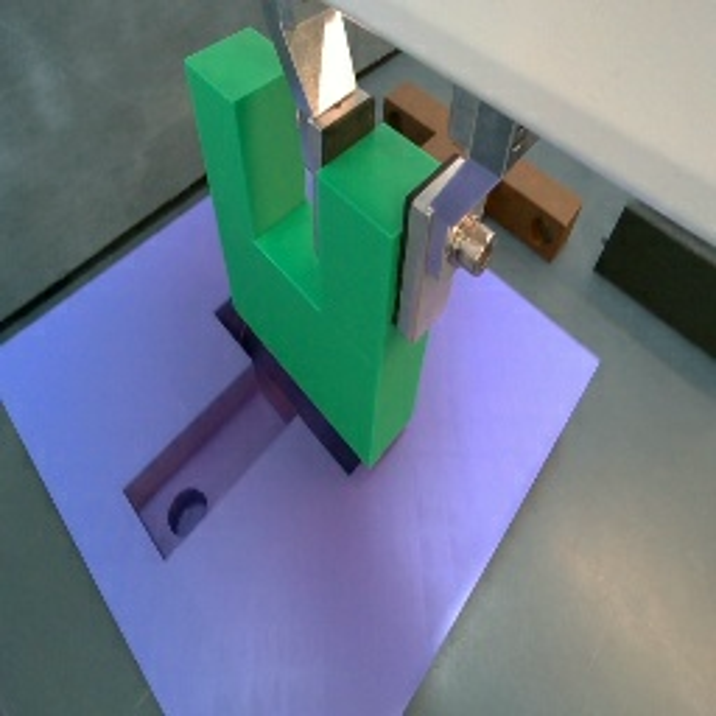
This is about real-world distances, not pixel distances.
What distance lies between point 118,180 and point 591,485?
0.363 metres

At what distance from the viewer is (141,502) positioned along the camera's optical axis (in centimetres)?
20.7

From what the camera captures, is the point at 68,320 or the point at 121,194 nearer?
the point at 68,320

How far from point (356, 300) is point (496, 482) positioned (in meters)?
0.103

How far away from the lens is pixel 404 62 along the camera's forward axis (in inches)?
18.87

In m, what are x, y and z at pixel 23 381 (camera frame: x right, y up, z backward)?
(-0.162, -0.008, -0.216)

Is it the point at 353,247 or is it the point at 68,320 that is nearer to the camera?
the point at 353,247

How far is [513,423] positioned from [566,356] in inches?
1.89

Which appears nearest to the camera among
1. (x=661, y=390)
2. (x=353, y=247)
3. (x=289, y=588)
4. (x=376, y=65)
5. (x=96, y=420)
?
(x=353, y=247)

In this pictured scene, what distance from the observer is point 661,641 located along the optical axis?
0.222m

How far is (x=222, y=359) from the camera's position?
8.92 inches

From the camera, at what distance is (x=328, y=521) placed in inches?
7.51

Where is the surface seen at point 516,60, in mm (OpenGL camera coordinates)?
(25, 34, -66)

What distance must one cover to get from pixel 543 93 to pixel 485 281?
0.199m

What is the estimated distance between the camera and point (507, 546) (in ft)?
0.793

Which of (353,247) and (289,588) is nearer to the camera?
(353,247)

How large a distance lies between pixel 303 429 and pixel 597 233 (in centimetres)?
29.4

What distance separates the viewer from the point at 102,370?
221 millimetres

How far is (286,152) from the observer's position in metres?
0.176

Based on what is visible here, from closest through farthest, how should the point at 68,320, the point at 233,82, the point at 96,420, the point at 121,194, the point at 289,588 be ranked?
the point at 233,82, the point at 289,588, the point at 96,420, the point at 68,320, the point at 121,194

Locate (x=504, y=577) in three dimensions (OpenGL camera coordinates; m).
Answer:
(0.083, -0.087, -0.234)

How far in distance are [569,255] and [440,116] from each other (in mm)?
140

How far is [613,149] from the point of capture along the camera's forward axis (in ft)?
0.203
